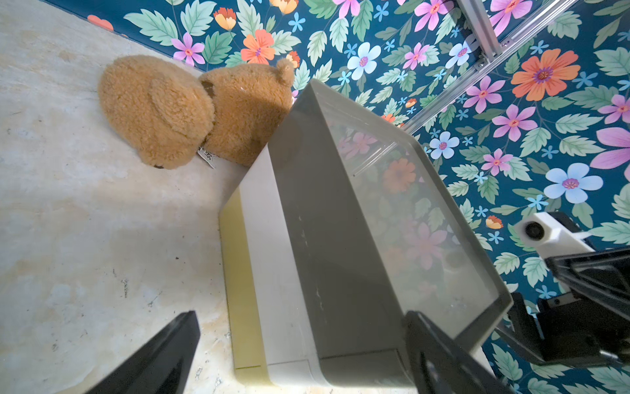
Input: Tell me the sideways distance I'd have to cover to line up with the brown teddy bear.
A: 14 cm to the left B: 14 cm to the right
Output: A: 14 cm to the left
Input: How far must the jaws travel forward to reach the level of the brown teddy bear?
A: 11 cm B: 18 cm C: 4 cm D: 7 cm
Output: B: 18 cm
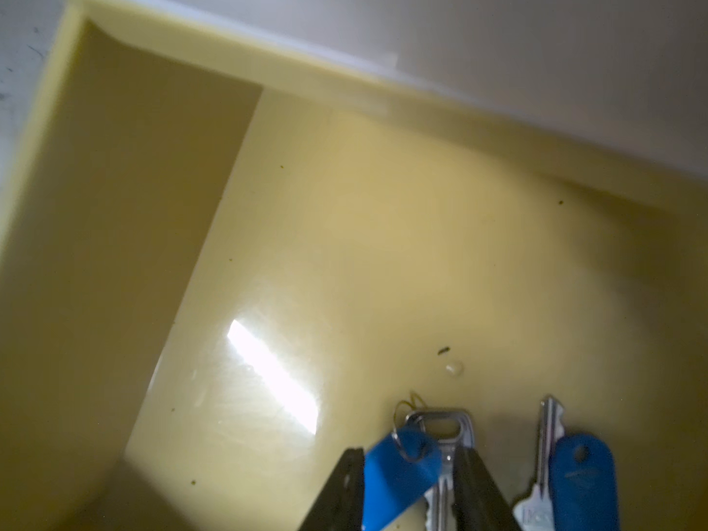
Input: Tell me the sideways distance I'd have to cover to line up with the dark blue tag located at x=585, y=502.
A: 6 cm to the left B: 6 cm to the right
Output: B: 6 cm to the right
